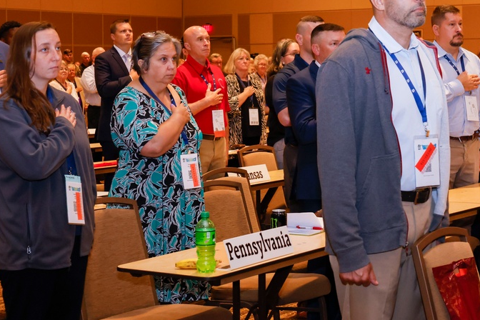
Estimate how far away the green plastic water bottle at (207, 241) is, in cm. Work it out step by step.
Opposite edges: (204, 210), (206, 273)
Real span ≈ 23.2 cm
Span in pixels = √((206 - 204)² + (273 - 210)²) = 63 px
Focal length ≈ 820 px
Distance from the camera = focal length × real span / span in pixels = 820 × 23.2 / 63 = 302.0 cm
